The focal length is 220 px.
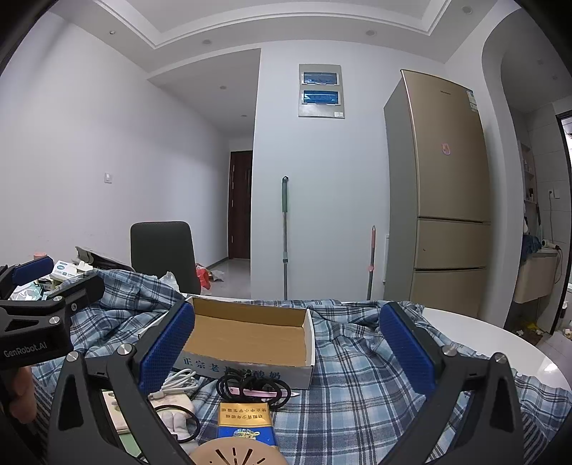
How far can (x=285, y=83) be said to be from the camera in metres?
1.358

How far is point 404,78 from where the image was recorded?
801 mm

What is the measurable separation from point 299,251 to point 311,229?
6.88 inches

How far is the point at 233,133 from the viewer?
12.598 feet

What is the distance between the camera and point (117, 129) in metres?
1.356

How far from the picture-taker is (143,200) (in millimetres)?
1893

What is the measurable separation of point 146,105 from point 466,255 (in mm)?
2916

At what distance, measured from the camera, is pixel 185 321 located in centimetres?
9.7

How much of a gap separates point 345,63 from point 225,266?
11.429 ft

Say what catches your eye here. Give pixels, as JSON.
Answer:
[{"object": "white round table", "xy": [483, 340]}]

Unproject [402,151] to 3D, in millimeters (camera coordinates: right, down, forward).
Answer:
(664, -497, 1048)

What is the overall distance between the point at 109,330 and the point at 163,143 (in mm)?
2477

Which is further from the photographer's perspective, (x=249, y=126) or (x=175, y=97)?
(x=249, y=126)

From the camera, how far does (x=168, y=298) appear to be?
40.6 centimetres

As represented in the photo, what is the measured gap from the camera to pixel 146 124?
172.1 cm

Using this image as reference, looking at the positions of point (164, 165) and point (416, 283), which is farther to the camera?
point (164, 165)

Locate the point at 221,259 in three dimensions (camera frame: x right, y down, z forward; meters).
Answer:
(-1.203, 0.395, 4.019)

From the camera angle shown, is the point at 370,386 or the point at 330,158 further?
the point at 330,158
